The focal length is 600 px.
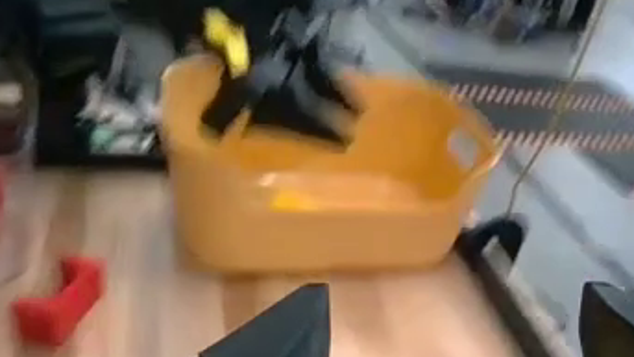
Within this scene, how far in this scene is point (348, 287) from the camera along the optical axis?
0.507 metres

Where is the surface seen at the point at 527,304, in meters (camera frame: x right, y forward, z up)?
(0.181, 0.493, -0.108)

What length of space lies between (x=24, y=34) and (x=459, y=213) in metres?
0.393

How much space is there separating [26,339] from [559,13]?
5036 millimetres

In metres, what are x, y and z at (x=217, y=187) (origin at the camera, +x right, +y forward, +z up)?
(-0.071, 0.455, -0.007)

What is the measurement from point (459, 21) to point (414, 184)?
15.110 ft

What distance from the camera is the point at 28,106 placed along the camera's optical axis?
23.17 inches

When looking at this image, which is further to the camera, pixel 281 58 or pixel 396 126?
pixel 396 126

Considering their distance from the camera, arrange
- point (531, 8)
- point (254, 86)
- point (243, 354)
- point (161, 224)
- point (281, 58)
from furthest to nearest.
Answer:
point (531, 8), point (161, 224), point (281, 58), point (254, 86), point (243, 354)

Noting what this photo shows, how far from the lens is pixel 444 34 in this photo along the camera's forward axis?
464.6 cm

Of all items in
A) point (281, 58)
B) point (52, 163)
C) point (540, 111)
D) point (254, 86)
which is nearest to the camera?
point (254, 86)

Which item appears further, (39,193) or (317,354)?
(39,193)

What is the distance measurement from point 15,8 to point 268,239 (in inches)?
11.25

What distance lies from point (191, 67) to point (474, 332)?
0.334 metres

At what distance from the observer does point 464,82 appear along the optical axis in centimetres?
373.2

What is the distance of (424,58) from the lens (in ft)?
13.212

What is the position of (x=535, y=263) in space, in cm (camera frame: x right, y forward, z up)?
(81.1, 213.3, -31.5)

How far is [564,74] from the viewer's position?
423.7 centimetres

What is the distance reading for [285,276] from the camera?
511 mm

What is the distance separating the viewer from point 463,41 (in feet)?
15.005

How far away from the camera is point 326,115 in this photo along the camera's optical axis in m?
0.459

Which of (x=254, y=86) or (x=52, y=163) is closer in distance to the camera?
(x=254, y=86)

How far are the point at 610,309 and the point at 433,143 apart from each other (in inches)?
21.25
